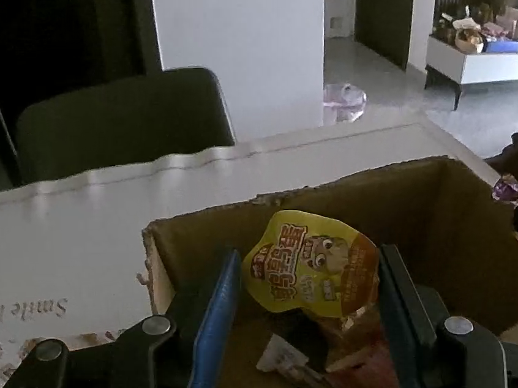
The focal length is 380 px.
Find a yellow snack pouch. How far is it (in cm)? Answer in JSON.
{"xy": [308, 261], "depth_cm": 11.3}
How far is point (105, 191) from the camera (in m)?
0.48
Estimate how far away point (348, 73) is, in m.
2.78
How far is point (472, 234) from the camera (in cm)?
27.3
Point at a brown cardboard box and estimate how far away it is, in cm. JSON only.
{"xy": [434, 208], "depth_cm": 31.0}
